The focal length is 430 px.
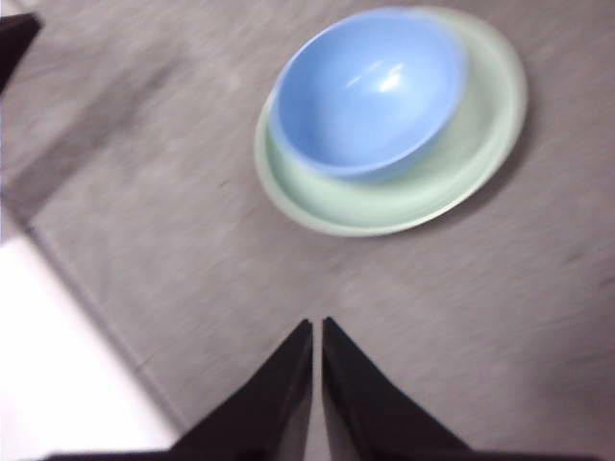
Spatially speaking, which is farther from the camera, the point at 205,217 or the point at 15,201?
the point at 15,201

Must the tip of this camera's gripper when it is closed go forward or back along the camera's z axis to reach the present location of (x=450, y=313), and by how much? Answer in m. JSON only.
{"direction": "forward", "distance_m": 0.161}

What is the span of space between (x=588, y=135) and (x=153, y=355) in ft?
1.178

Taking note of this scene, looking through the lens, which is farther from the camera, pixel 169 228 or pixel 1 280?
pixel 1 280

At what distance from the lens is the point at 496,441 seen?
25.1cm

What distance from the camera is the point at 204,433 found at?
7.1cm

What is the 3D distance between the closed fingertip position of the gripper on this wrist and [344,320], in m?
0.186

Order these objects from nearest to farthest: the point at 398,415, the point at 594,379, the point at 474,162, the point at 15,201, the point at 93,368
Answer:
the point at 398,415, the point at 594,379, the point at 474,162, the point at 93,368, the point at 15,201

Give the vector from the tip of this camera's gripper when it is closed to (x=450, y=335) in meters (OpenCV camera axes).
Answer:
(0.086, 0.039, 0.156)

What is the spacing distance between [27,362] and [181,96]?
0.936 feet

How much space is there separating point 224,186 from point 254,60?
0.144 meters

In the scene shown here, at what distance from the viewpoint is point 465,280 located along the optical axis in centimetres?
28.9

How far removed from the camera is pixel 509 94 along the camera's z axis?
307 millimetres

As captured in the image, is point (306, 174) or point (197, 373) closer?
point (197, 373)

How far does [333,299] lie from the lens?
1.031ft

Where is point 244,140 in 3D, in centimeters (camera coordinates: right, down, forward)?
(-6.5, -8.2, 40.1)

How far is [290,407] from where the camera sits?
0.269ft

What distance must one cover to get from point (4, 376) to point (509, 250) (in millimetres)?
422

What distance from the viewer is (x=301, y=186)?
0.358m

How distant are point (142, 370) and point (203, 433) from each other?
0.303 metres

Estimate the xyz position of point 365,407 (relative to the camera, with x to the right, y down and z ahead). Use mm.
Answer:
(9, 32, 77)

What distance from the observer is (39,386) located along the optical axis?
1.177 ft

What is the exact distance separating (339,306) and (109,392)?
0.632ft

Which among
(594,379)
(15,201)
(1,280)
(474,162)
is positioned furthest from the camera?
(15,201)

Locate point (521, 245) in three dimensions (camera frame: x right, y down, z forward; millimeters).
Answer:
(136, 11, 287)

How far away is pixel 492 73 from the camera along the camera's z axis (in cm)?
32.6

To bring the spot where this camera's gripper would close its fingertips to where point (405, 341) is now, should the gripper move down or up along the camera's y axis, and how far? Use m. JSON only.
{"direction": "down", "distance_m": 0.045}
